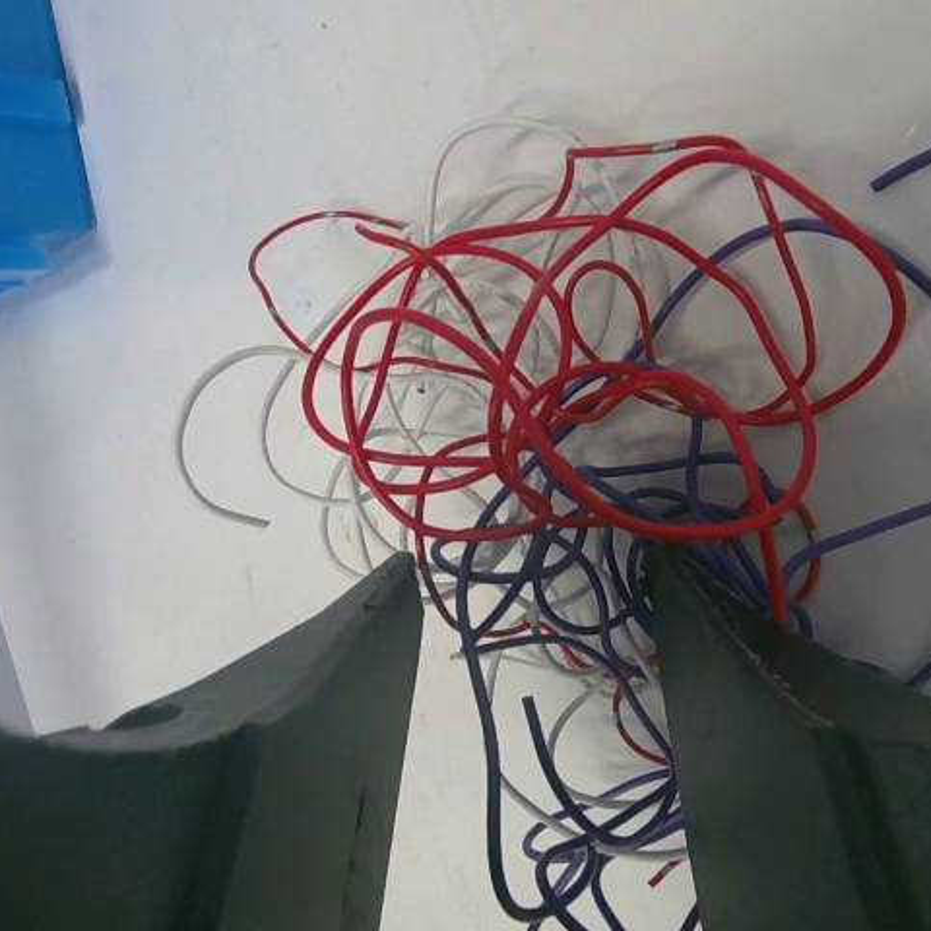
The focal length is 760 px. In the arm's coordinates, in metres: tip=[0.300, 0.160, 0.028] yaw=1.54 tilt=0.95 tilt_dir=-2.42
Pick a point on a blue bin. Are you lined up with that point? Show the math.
Blue bin: pixel (4, 183)
Where the gripper would land if lowered vertically: (540, 563)
Error right in the picture: about -0.264 m
Error up in the picture: about 0.093 m
Picture right, in the arm's axes = (cos(yaw), sin(yaw)) = (cos(1.54), sin(1.54)) = (0.031, 1.000)
Picture up, in the arm's axes = (-sin(yaw), cos(yaw)) = (-1.000, 0.031)
Move = error right * picture right + error up * picture up = -0.264 * (0.031, 1.000) + 0.093 * (-1.000, 0.031) = (-0.101, -0.261) m
New position = tip + move = (0.300, 0.160) + (-0.101, -0.261) = (0.199, -0.101) m
Distance to move = sqrt((-0.101)^2 + (-0.261)^2) = 0.280 m
Lined up (within 0.02 m)? 0.280 >= 0.02, so no
